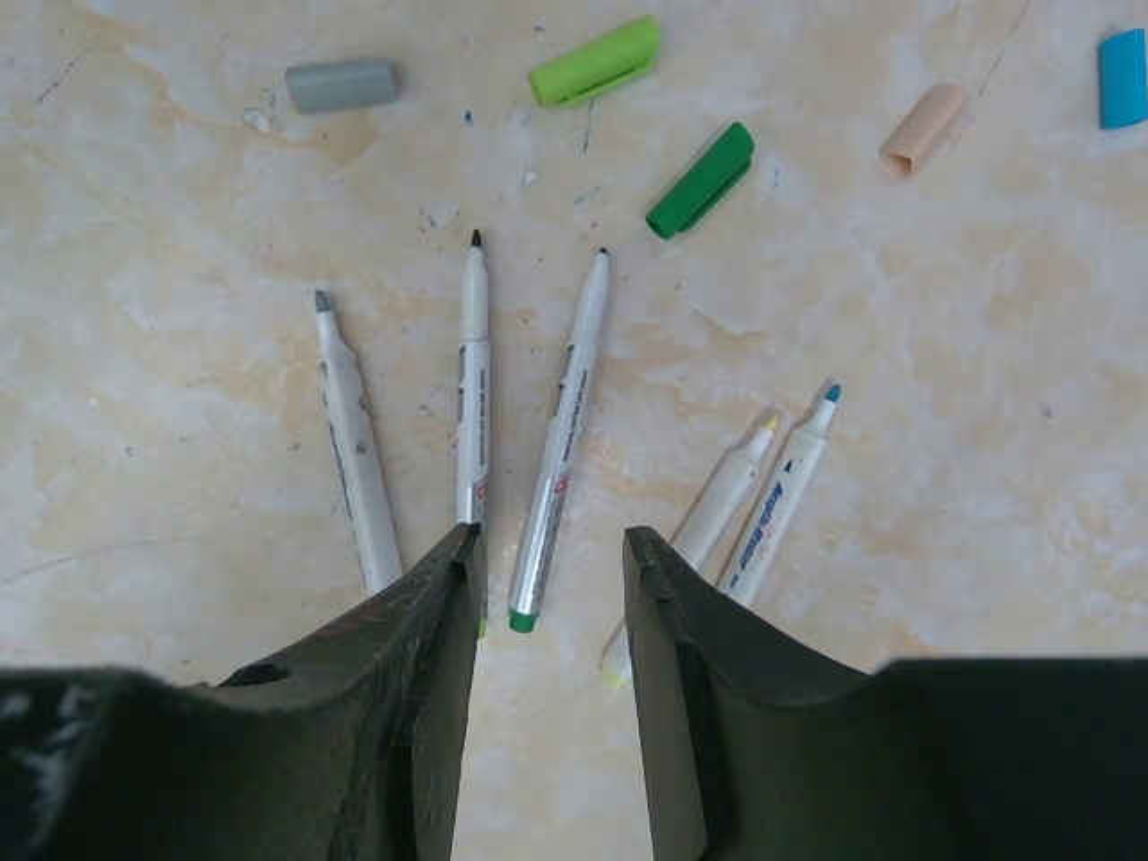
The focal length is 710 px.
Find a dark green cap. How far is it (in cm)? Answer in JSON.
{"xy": [727, 160], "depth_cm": 22.4}
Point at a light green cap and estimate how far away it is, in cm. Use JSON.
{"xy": [623, 54], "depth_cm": 21.5}
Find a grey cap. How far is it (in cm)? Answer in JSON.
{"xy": [348, 85], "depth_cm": 20.6}
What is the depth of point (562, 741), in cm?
25.6
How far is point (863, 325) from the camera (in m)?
0.250
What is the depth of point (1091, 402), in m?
0.268
